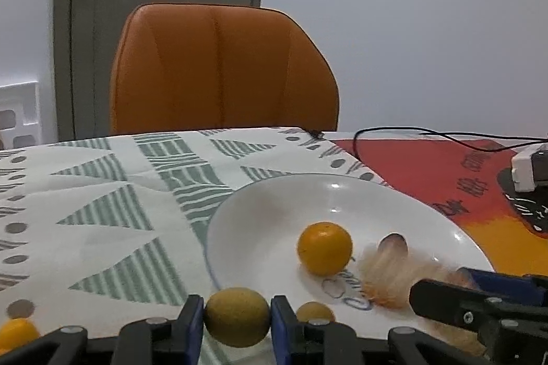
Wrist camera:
can you tell me if the plate @ (255, 228) is down or up from the orange citrus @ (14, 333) in the picture?
up
The orange citrus stays put while the plate @ (255, 228) is moved to it. Is that move closer to the camera or farther from the camera?
closer
Is the plate @ (255, 228) to the left or right of the orange citrus in the image?
right
Given the orange citrus, is the large orange @ (325, 244) left or right of it in the image?
right
If the large orange @ (325, 244) were slid to the orange citrus, which way would it move in the image, down or up?
down
